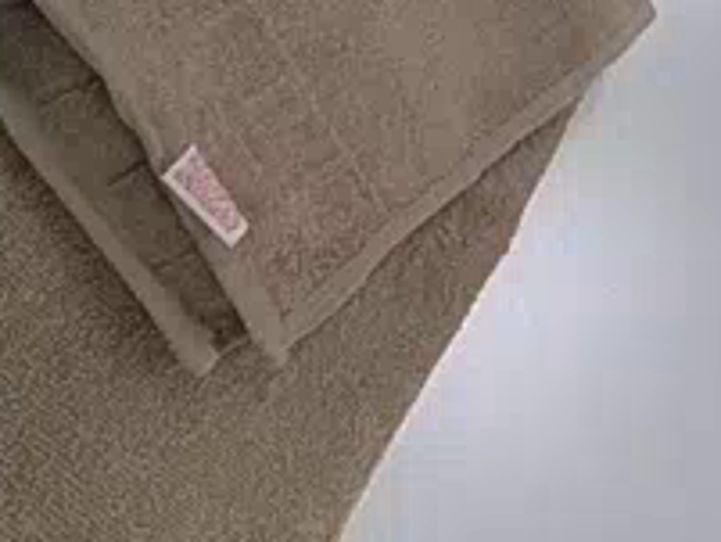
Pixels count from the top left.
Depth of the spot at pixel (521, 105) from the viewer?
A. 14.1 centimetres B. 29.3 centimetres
B.

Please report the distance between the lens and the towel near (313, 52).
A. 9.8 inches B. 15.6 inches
A.

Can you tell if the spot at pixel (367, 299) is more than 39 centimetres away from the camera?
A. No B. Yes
A.

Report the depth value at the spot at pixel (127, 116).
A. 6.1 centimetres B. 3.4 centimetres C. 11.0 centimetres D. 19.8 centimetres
D.

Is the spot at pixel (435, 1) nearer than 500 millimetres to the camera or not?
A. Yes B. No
A.

